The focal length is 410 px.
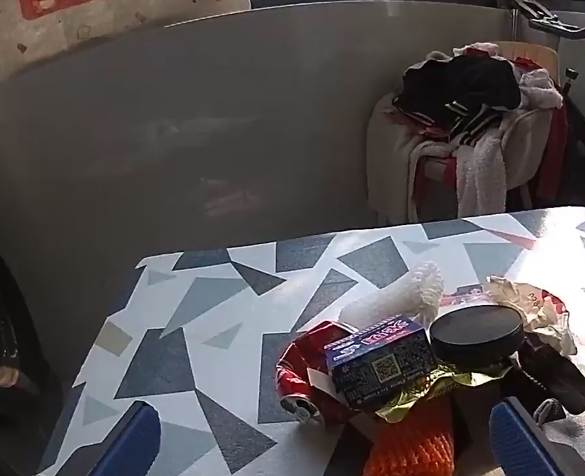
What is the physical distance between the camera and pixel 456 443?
1.037ft

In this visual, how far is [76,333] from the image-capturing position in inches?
47.54

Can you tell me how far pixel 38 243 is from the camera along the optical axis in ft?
3.487

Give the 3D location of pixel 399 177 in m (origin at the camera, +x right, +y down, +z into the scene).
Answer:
(0.353, -0.208, 1.317)

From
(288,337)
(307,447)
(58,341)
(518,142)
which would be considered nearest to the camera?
(307,447)

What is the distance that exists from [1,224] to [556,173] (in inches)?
69.32

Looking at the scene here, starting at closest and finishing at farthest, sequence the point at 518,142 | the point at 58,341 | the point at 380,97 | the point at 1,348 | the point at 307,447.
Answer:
the point at 307,447 < the point at 1,348 < the point at 518,142 < the point at 58,341 < the point at 380,97

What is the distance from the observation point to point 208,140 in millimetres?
1219

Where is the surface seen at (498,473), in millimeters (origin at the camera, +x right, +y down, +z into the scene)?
(177, 201, 275)

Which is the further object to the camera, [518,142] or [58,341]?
[58,341]

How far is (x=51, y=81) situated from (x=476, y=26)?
5.383 feet

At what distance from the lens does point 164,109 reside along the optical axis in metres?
1.125

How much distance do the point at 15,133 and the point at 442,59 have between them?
1368mm

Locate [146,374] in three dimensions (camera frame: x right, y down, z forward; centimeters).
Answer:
(-18.9, 16.9, 47.5)

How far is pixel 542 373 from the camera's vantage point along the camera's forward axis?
1.034ft

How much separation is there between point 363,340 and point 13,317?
1.010 meters

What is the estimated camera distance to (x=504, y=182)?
3.317 feet

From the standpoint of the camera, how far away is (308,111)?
52.13 inches

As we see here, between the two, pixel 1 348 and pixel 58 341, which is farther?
pixel 58 341

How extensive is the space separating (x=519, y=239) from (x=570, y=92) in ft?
4.220

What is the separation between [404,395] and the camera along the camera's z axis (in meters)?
0.288

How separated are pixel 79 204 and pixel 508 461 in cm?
123.8

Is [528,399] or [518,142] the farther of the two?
[518,142]
